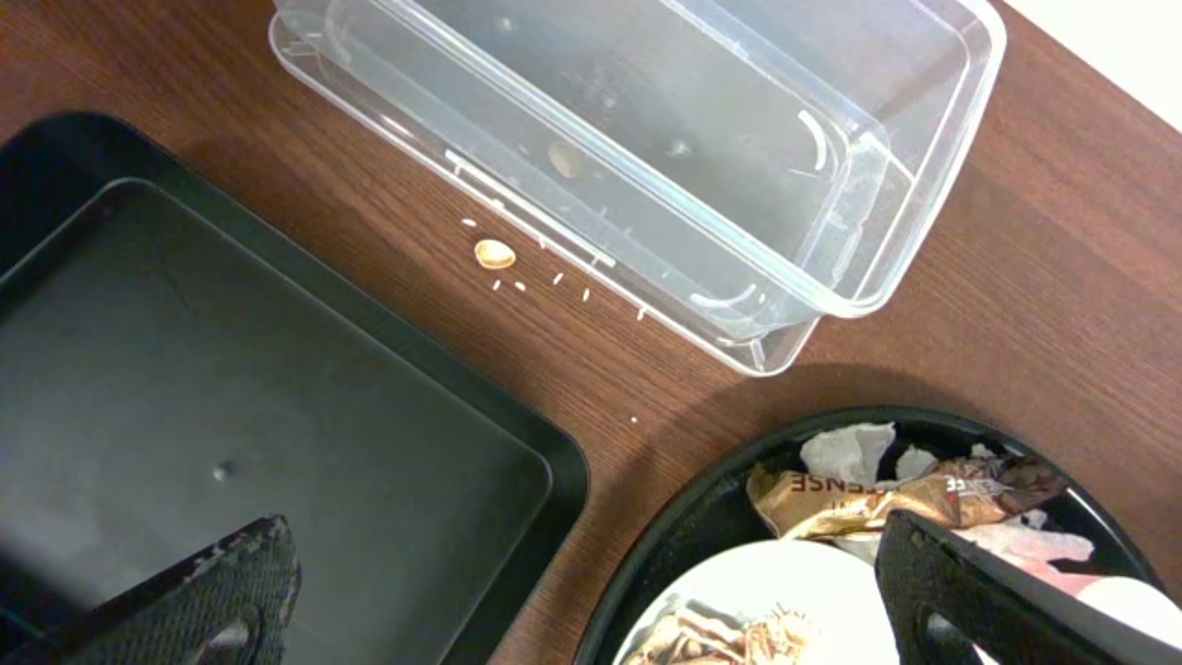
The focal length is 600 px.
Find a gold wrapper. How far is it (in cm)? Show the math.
Location: (974, 492)
Opposite edges: (752, 503), (1061, 492)
Apparent size = √((1061 - 752)² + (503 - 492)²) = 309 px
True size ≈ 15.7 cm
Depth = focal length · true size / apparent size = 600 · 15.7 / 309 = 30.5 cm
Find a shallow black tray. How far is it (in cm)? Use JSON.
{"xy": [708, 519], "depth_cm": 29.9}
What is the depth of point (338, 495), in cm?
26.7
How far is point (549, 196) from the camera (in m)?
0.315
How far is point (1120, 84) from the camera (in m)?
0.454
